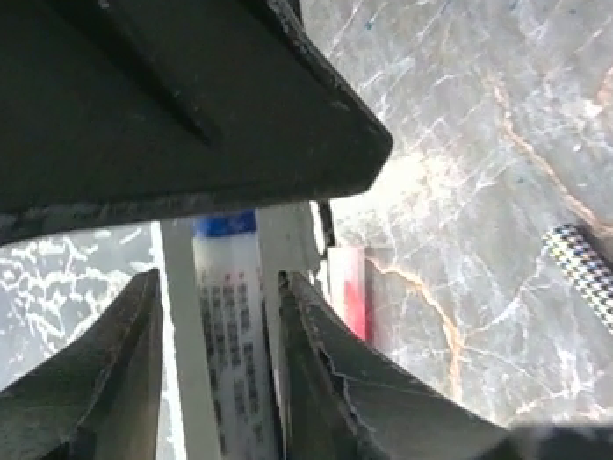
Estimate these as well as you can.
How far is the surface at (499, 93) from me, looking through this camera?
about 23.9 cm
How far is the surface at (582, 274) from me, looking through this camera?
about 21.4 cm
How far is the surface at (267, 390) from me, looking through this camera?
about 12.5 cm
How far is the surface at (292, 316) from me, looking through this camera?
about 11.7 cm
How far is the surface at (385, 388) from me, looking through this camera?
about 9.1 cm
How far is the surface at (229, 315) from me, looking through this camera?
about 12.2 cm
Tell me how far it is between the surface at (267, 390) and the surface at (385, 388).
about 3.9 cm
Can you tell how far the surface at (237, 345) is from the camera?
about 12.2 cm
